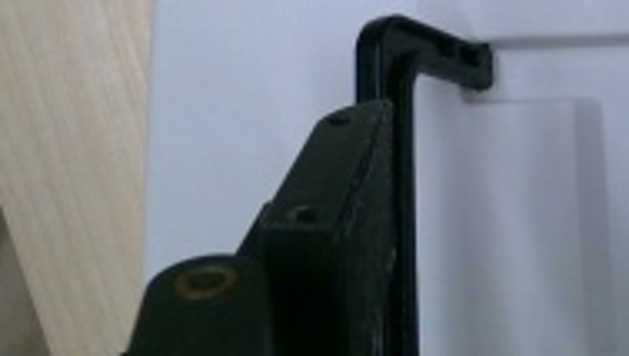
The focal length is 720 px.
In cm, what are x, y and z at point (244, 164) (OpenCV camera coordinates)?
(-1.7, -0.4, 18.9)

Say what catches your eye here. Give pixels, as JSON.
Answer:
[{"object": "thin black handle", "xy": [407, 204]}]

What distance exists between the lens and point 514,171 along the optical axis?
0.17 meters

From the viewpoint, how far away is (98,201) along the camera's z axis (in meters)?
0.23

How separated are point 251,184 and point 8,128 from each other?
92 millimetres

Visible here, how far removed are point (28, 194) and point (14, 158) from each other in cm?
1.2

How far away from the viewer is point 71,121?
23.4 cm

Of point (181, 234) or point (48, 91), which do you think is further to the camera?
point (48, 91)

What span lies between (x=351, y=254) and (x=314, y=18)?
119 millimetres

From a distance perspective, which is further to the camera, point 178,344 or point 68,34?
point 68,34

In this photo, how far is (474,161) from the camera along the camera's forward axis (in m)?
0.17

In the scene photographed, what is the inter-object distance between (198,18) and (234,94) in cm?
2.3

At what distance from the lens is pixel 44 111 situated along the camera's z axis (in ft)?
0.77

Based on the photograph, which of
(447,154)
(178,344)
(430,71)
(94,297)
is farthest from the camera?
(94,297)

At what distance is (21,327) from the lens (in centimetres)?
33.2

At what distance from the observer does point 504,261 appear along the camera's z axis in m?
0.17

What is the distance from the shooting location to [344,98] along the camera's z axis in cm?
18.3

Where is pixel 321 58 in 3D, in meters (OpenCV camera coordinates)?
(0.002, -0.031, 0.185)
